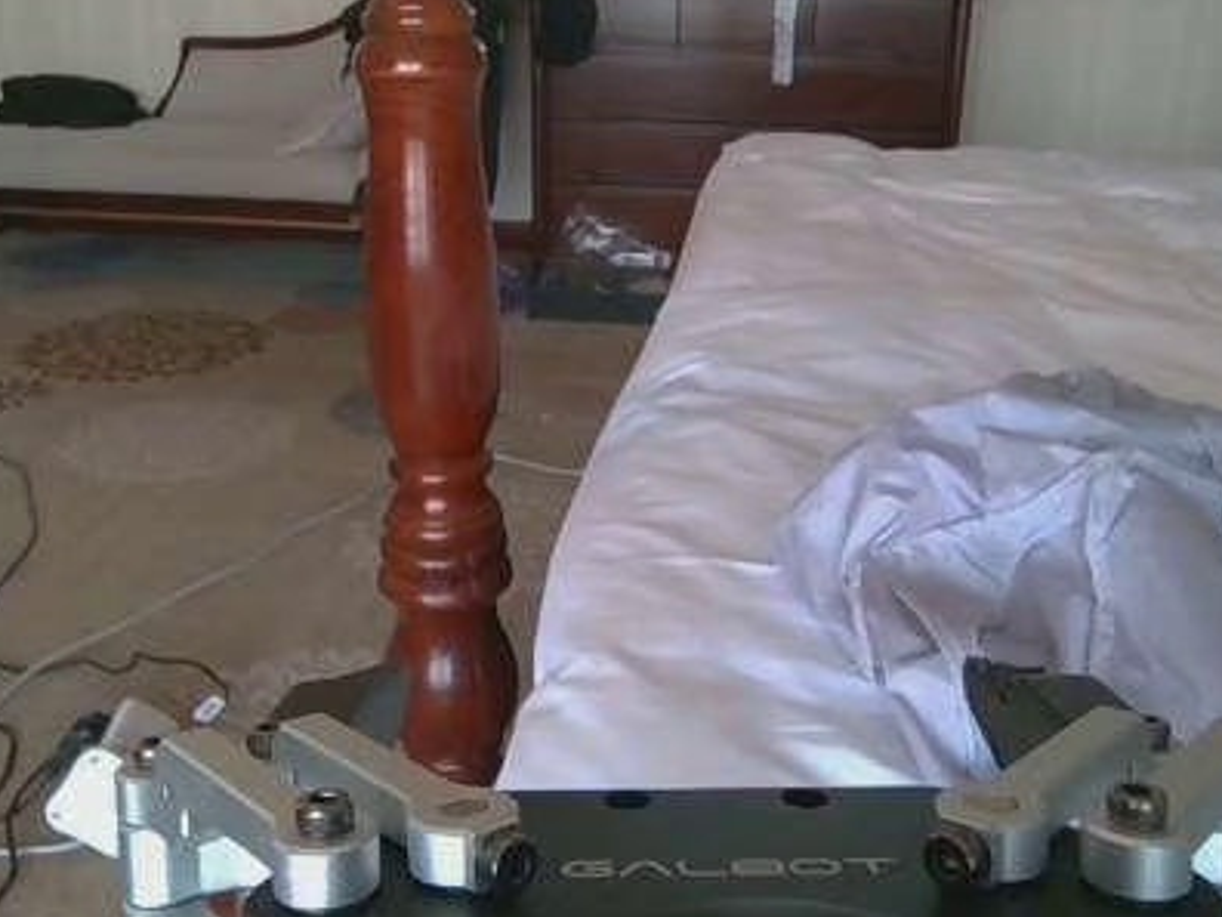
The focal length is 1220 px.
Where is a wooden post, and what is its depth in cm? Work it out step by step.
Position in the image: (430, 257)
Edges: (365, 216), (486, 210)
Span in pixels = √((486 − 365)² + (216 − 210)²) = 121 px
Real span ≈ 8.2 cm
Distance from the camera = focal length × real span / span in pixels = 1220 × 8.2 / 121 = 82.7 cm
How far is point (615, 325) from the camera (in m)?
3.193
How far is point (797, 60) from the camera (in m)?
3.254
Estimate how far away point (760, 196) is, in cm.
148.2
